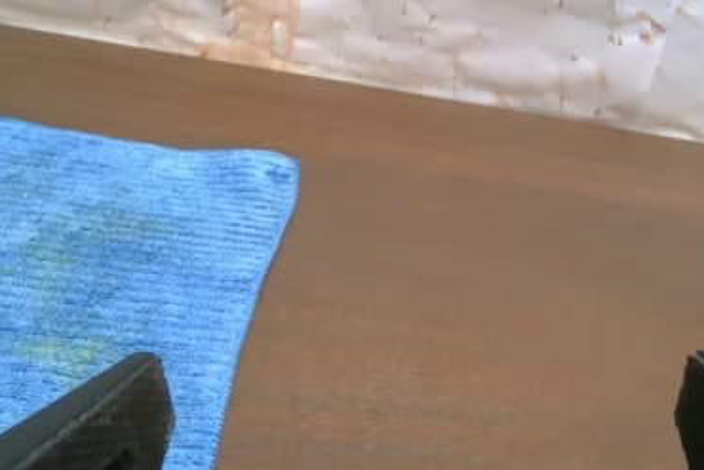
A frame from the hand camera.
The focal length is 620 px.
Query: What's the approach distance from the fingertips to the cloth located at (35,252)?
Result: about 7.3 in
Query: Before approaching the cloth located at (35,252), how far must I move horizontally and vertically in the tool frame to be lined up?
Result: left 8.3 in, down 4.5 in
